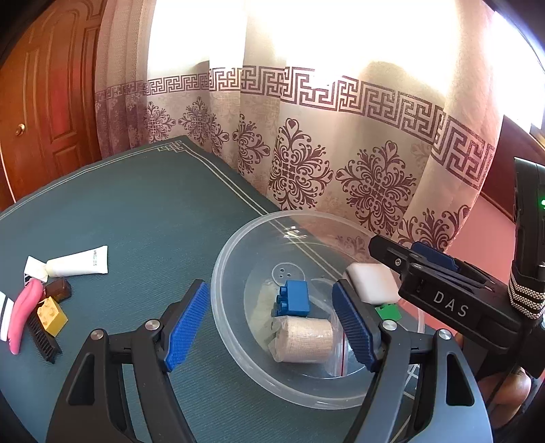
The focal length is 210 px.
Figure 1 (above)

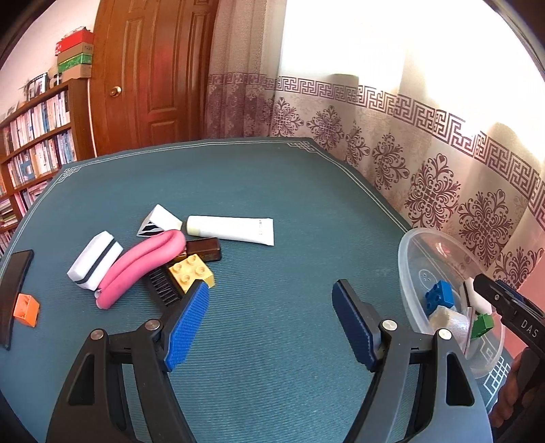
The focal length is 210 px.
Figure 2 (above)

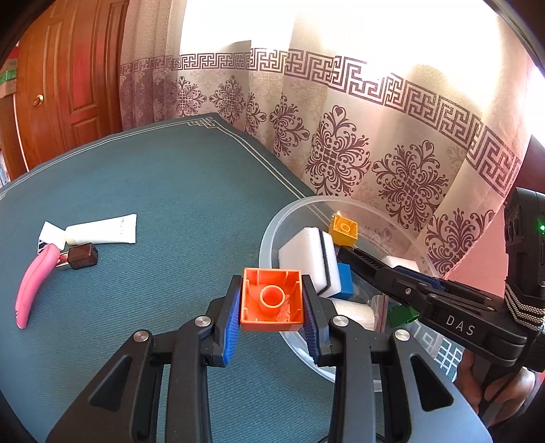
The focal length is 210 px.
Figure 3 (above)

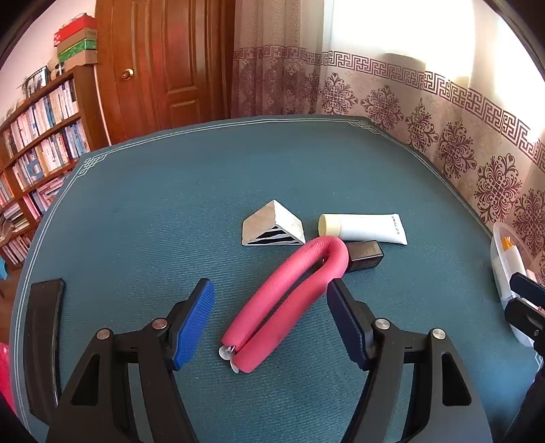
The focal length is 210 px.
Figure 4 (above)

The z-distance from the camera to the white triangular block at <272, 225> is 6.6 inches.
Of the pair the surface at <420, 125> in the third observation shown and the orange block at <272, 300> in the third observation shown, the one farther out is the surface at <420, 125> in the third observation shown.
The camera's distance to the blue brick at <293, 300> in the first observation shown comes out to 6.6 inches.
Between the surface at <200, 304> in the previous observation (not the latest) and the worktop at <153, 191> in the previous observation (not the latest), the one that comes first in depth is the surface at <200, 304> in the previous observation (not the latest).
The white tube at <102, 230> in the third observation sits 7.1 inches from the camera.
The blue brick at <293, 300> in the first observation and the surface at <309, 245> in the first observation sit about 4.3 inches from each other.
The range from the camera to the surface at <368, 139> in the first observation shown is 9.6 inches.
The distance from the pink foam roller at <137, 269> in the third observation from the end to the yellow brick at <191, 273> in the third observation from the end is 2.1 inches.
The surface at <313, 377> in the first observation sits 5.6 inches from the camera.
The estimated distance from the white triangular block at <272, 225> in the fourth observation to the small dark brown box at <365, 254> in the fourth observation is 3.2 inches.
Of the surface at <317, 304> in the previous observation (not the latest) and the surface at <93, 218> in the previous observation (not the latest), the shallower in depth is the surface at <317, 304> in the previous observation (not the latest).
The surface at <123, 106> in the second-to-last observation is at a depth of 24.1 inches.
